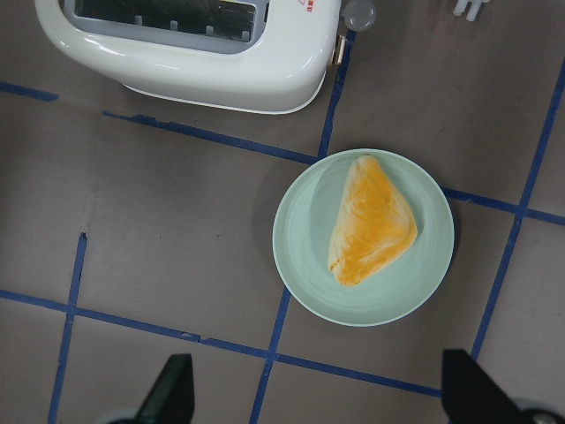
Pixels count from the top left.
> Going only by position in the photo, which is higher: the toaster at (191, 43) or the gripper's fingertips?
the toaster at (191, 43)
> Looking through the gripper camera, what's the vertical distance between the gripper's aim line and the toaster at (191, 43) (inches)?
up by 6.6
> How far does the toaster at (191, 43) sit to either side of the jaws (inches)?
left by 3.2
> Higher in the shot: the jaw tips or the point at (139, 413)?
the jaw tips
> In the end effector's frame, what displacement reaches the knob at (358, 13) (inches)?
right by 1.7, up by 7.6, forward by 6.5
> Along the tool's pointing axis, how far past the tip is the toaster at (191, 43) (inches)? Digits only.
6.0
